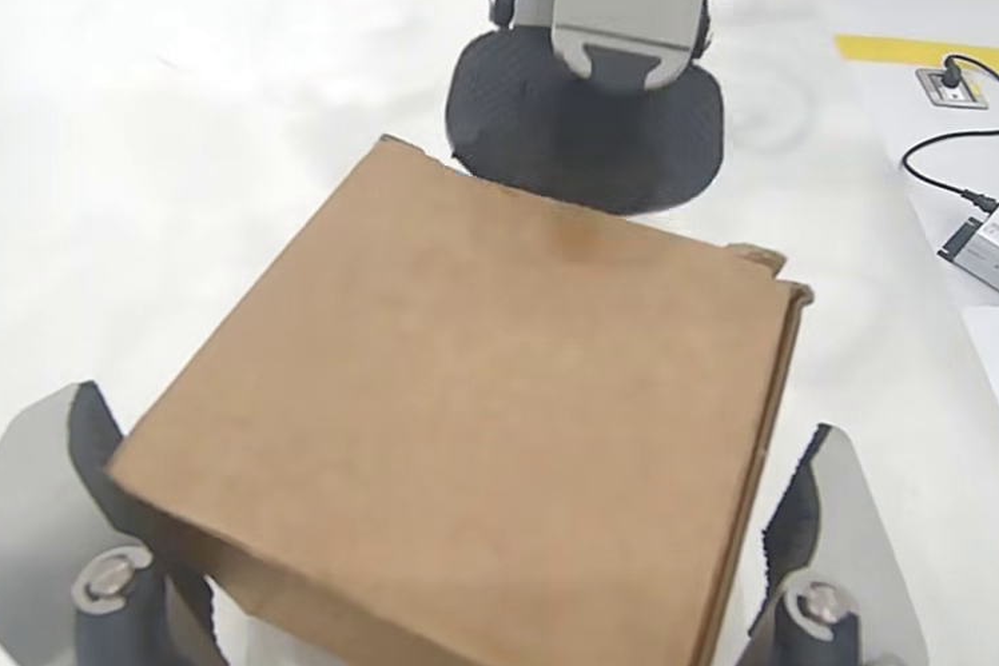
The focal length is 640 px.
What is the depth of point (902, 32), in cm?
138.3
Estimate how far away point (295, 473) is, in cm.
9.0
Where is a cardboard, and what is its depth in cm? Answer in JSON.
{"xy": [469, 446], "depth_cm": 9.3}
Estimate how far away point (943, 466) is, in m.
0.183
